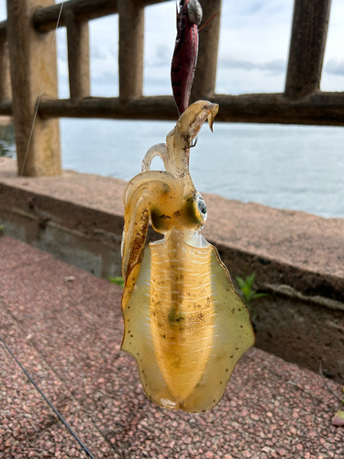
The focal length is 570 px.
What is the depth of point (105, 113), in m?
1.944
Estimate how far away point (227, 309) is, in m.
0.974
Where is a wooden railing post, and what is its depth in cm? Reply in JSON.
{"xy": [78, 56], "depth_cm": 200.4}
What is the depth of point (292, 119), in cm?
148.5
